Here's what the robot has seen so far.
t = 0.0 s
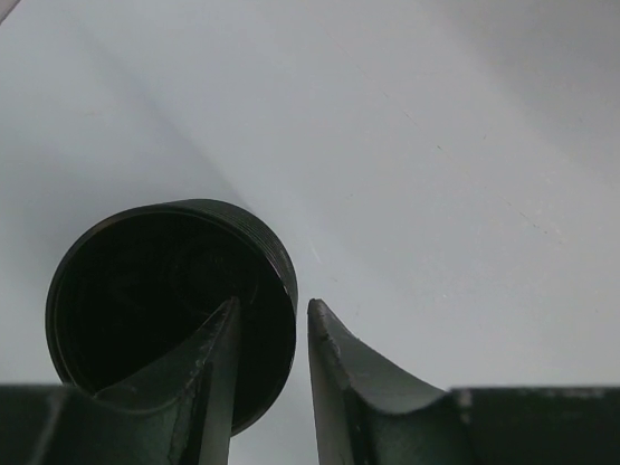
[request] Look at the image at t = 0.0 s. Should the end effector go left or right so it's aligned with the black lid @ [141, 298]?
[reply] left
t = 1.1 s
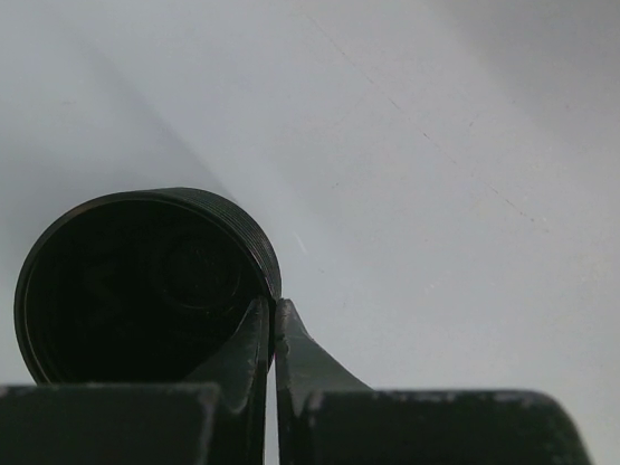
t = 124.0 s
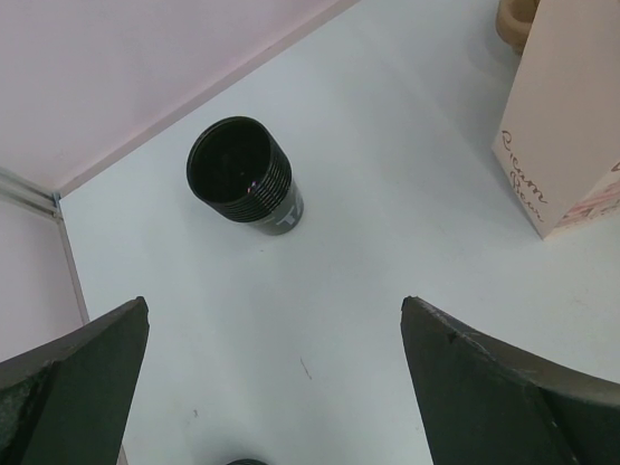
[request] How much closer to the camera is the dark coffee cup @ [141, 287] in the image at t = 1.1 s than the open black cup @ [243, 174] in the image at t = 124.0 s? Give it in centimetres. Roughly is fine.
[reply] 25
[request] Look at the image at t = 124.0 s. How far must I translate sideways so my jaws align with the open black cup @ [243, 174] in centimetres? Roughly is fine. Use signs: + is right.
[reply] -3
